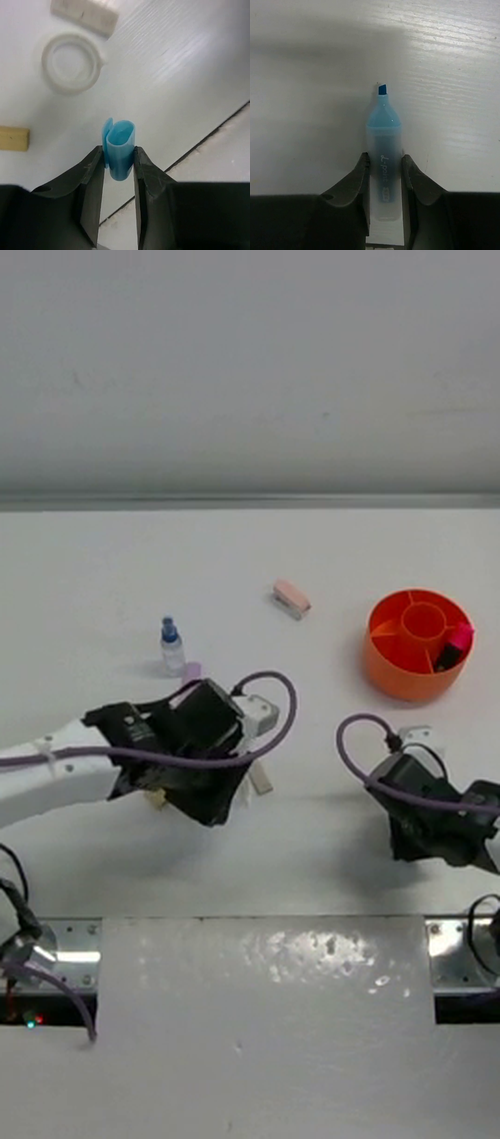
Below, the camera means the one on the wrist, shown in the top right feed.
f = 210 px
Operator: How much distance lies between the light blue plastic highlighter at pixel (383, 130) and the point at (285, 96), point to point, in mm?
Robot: approximately 68 mm
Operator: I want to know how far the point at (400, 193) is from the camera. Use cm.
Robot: approximately 14.8 cm
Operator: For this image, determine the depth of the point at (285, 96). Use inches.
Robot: approximately 5.5 in
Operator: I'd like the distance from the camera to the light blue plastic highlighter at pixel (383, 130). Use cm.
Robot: approximately 12.9 cm
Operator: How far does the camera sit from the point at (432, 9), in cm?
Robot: approximately 11.6 cm
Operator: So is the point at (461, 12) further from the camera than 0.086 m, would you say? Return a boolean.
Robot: true
